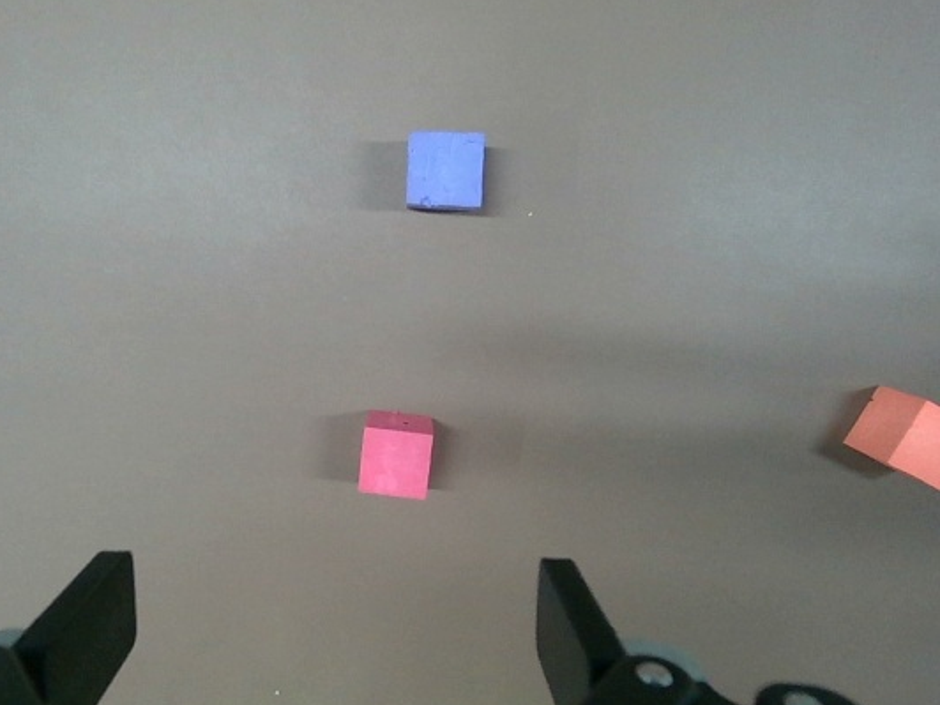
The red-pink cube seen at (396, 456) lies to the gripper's right.
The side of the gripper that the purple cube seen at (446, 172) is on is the right.
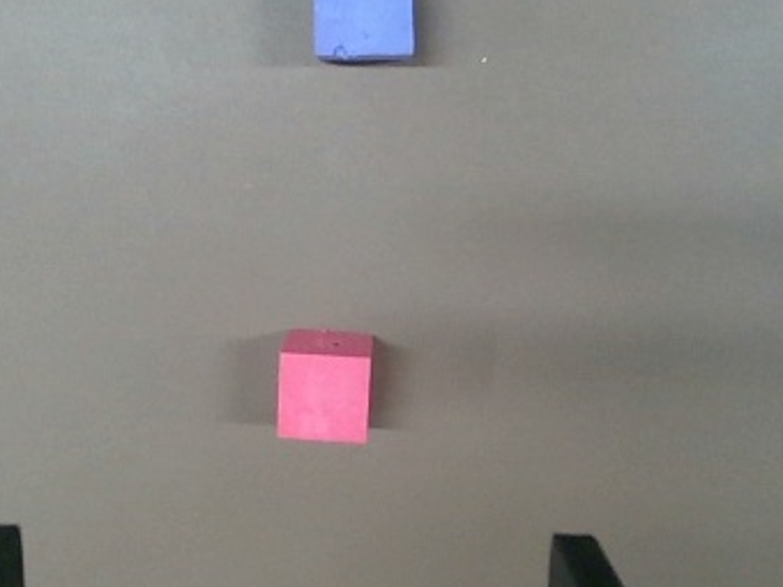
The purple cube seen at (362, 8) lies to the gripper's right.
